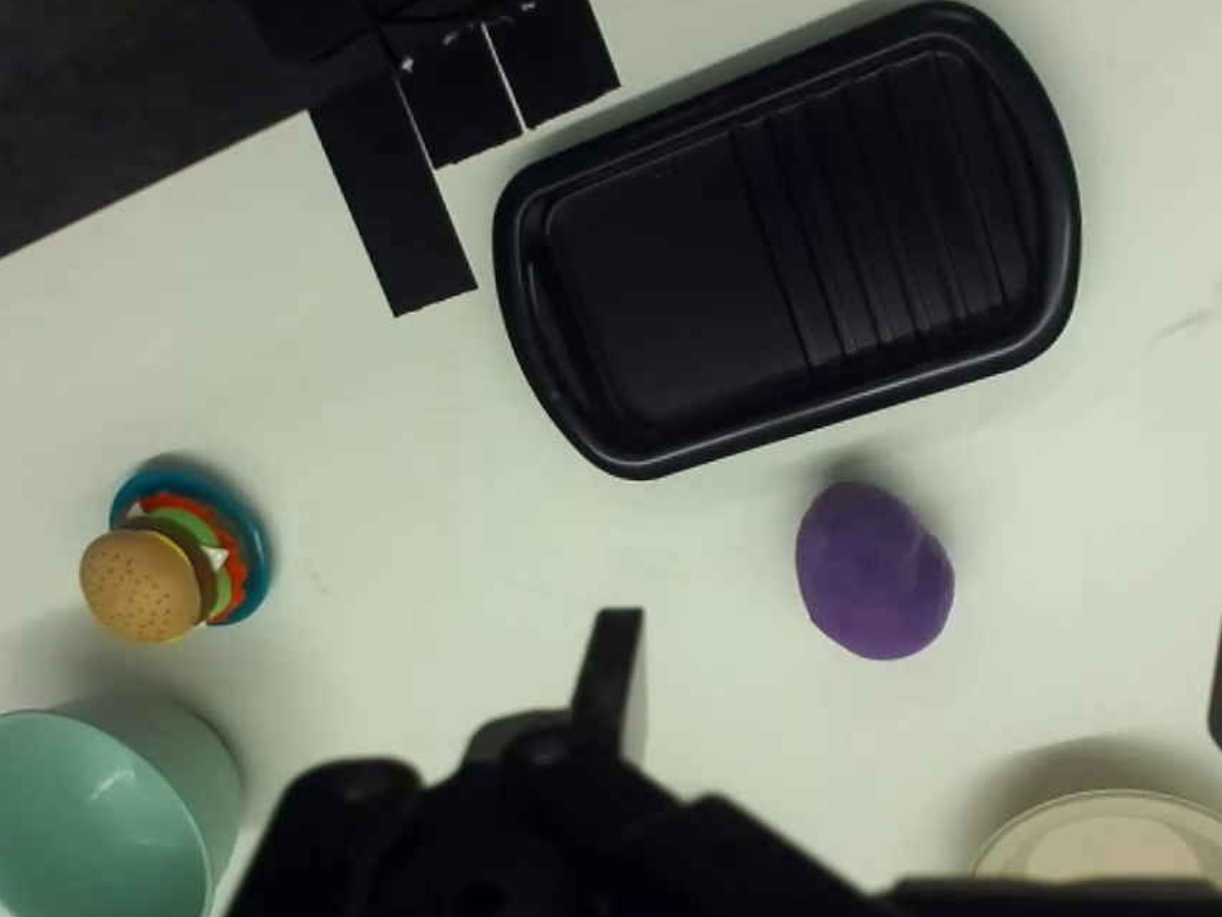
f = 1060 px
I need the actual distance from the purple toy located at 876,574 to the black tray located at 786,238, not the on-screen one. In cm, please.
Best guess: 15.8 cm.

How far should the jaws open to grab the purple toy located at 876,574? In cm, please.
Approximately 8.2 cm.

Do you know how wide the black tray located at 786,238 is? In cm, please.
Around 15.4 cm across.

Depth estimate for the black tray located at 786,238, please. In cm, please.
It's about 48.0 cm away.

